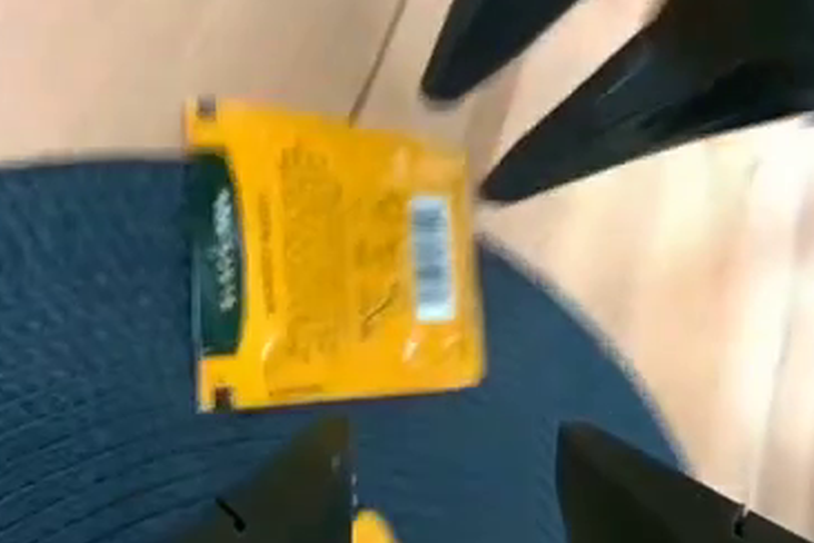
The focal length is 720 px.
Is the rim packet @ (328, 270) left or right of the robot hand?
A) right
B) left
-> B
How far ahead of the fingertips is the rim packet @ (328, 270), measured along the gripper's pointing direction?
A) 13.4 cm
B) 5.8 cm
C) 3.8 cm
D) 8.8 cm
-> B
